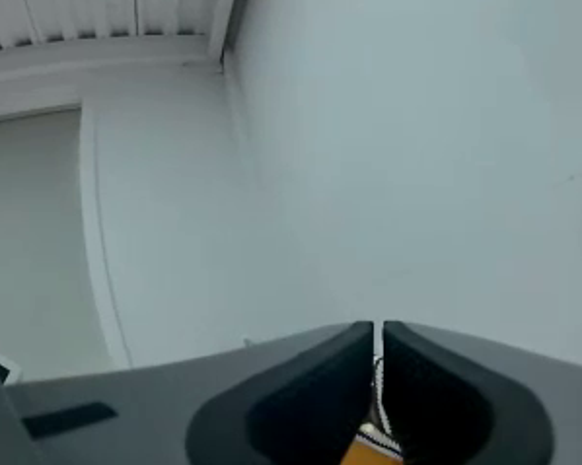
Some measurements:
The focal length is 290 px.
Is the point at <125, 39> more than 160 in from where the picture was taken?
no
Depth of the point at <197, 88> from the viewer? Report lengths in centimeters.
200.4 cm
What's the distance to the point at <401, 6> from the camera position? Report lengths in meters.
0.566 m
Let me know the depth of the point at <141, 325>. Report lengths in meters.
1.645 m
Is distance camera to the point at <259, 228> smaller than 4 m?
yes
